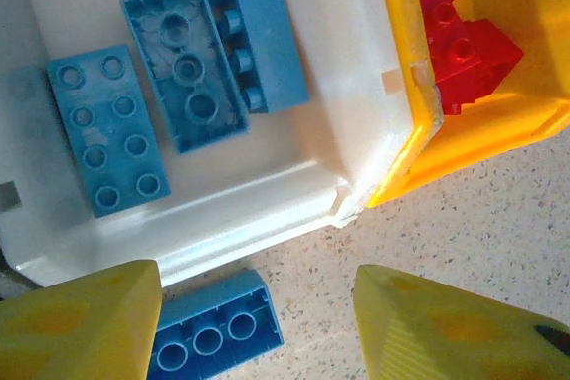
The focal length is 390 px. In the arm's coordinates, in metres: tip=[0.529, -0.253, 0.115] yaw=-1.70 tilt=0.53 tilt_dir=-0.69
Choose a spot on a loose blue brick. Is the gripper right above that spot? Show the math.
Loose blue brick: at (217, 330)
Going straight down, the gripper lands at: (216, 230)
Offset right in the image ≈ 0.005 m
Offset up in the image ≈ -0.051 m
Image right, in the arm's axes = (cos(yaw), sin(yaw)) = (cos(-1.70), sin(-1.70)) = (-0.129, -0.992)
Image up, in the arm's axes = (-sin(yaw), cos(yaw)) = (0.992, -0.129)
Move = offset right × image right + offset up × image up = 0.005 × (-0.129, -0.992) + (-0.051) × (0.992, -0.129) = (-0.051, 0.002) m
Goal = tip + move = (0.529, -0.253) + (-0.051, 0.002) = (0.478, -0.251) m
Length of the move = √((-0.051)² + 0.002²) = 0.051 m
Lined up (within 0.02 m)? 0.051 ≥ 0.02, so no
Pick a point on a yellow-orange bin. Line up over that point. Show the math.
Yellow-orange bin: at (396, 32)
Going straight down, the gripper lands at: (216, 230)
Offset right in the image ≈ 0.049 m
Offset up in the image ≈ 0.067 m
Image right, in the arm's axes = (cos(yaw), sin(yaw)) = (cos(-1.70), sin(-1.70)) = (-0.129, -0.992)
Image up, in the arm's axes = (-sin(yaw), cos(yaw)) = (0.992, -0.129)
Move = offset right × image right + offset up × image up = 0.049 × (-0.129, -0.992) + 0.067 × (0.992, -0.129) = (0.060, -0.057) m
Goal = tip + move = (0.529, -0.253) + (0.060, -0.057) = (0.589, -0.310) m
Length of the move = √(0.060² + (-0.057)²) = 0.083 m
Lined up to begin with (within 0.02 m)? 0.083 ≥ 0.02, so no
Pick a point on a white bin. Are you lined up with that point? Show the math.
White bin: at (331, 191)
Going straight down, the gripper lands at: (216, 230)
Offset right in the image ≈ 0.046 m
Offset up in the image ≈ 0.013 m
Image right, in the arm's axes = (cos(yaw), sin(yaw)) = (cos(-1.70), sin(-1.70)) = (-0.129, -0.992)
Image up, in the arm's axes = (-sin(yaw), cos(yaw)) = (0.992, -0.129)
Move = offset right × image right + offset up × image up = 0.046 × (-0.129, -0.992) + 0.013 × (0.992, -0.129) = (0.007, -0.047) m
Goal = tip + move = (0.529, -0.253) + (0.007, -0.047) = (0.536, -0.300) m
Length of the move = √(0.007² + (-0.047)²) = 0.048 m
Lined up (within 0.02 m)? 0.048 ≥ 0.02, so no
